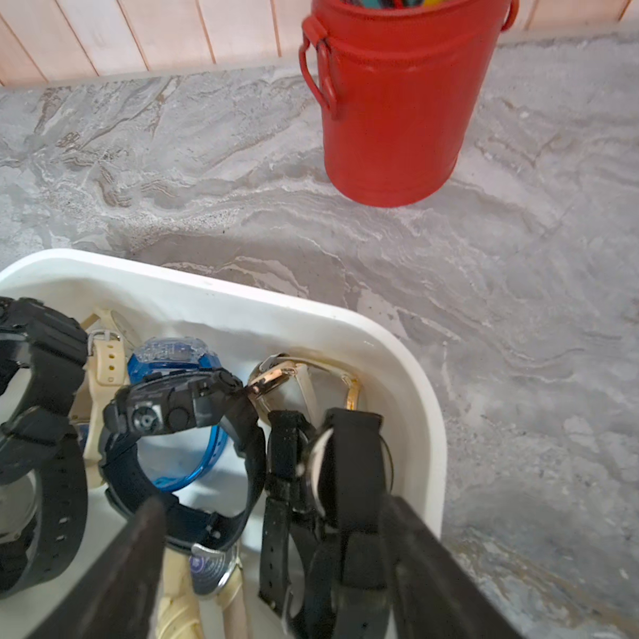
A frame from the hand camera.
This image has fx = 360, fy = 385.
Picture-wise, does getting the chunky black digital watch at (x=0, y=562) to the white storage box at (x=252, y=322) require moving it down or up?
Answer: up
OK, so which way does the chunky black digital watch need to be slid to line up with the gripper, left or right in this view?
Answer: right
From the camera's view, compared with the white storage box at (x=252, y=322), is the chunky black digital watch right or left?
Answer: left
